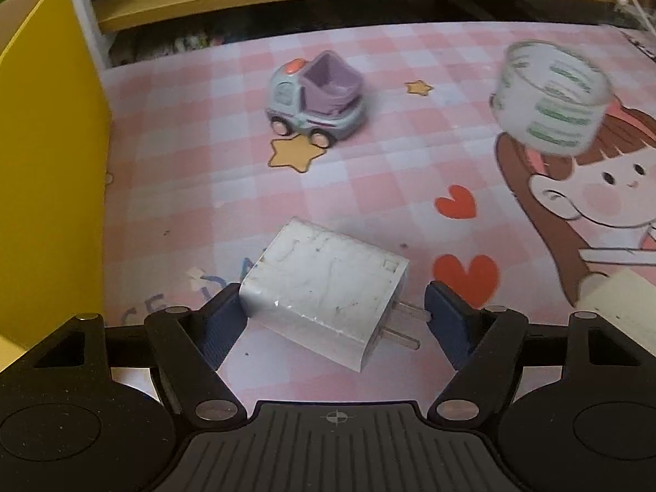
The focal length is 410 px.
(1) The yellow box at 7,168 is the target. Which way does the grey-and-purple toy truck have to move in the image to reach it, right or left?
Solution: left
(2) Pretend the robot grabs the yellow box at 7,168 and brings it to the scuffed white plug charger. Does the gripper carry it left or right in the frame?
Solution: right
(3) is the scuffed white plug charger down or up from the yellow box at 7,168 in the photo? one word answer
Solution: down
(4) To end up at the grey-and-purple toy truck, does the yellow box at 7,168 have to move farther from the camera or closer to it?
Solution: farther
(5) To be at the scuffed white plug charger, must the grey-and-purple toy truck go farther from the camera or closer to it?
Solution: closer
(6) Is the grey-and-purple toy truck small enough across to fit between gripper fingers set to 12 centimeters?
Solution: yes
